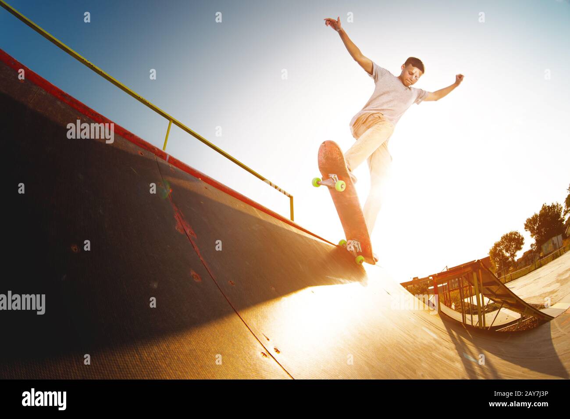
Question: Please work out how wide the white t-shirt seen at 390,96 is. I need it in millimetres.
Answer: The breadth of the white t-shirt seen at 390,96 is about 472 millimetres.

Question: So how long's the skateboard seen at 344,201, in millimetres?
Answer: Lengthwise, the skateboard seen at 344,201 comes in at around 794 millimetres.

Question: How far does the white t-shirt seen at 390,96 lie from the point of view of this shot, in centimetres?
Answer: The depth of the white t-shirt seen at 390,96 is 210.3 centimetres.

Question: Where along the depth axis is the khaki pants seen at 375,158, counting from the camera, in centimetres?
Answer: From where the picture was taken, the khaki pants seen at 375,158 is about 219.9 centimetres away.

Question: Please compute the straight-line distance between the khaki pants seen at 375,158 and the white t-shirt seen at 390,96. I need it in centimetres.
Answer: The distance from the khaki pants seen at 375,158 to the white t-shirt seen at 390,96 is 42.4 centimetres.

